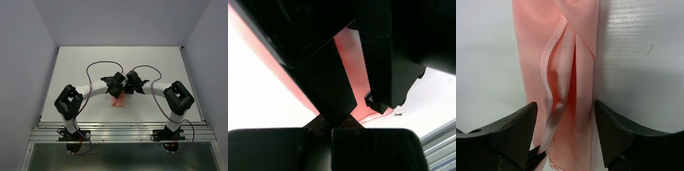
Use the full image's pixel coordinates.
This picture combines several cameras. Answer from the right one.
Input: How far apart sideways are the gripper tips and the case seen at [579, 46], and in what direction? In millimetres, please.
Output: 13 mm right.
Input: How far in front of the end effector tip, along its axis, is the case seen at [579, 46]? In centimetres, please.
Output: About 3.0 cm.
